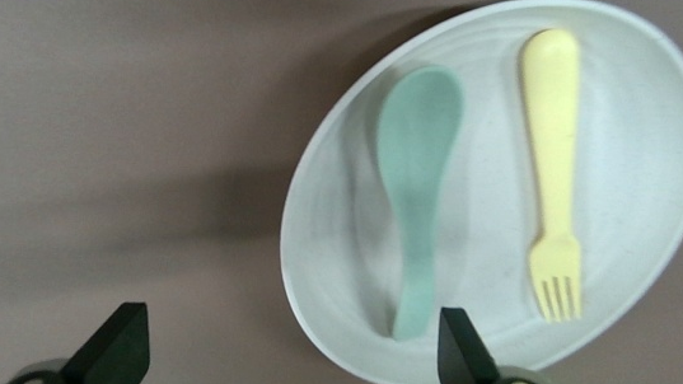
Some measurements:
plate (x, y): (x=627, y=157)
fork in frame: YES.
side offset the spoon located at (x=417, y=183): 5.1 cm right.
